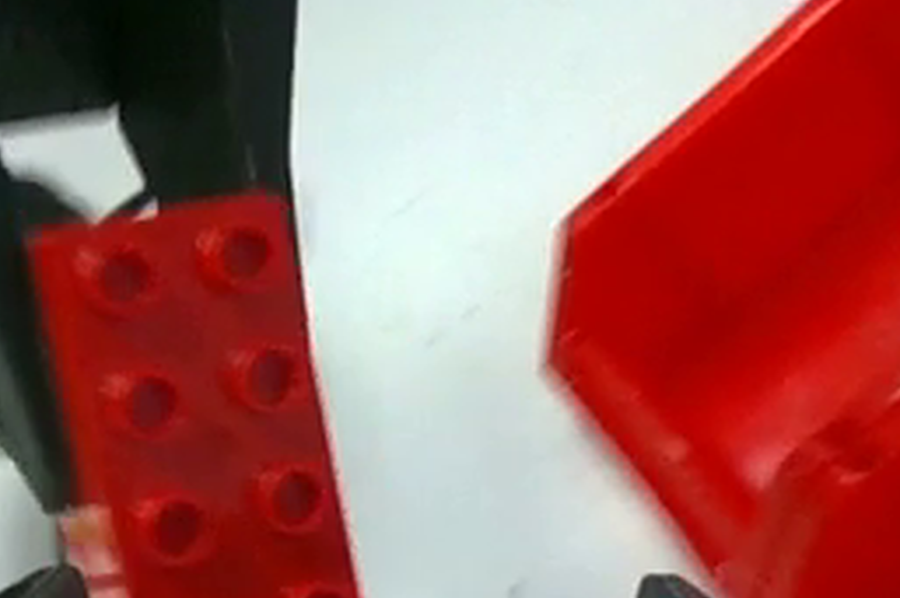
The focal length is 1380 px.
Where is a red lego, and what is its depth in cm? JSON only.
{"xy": [211, 554], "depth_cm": 17.9}
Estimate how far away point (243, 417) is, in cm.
18.1
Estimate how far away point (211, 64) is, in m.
0.201
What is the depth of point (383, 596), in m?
0.508
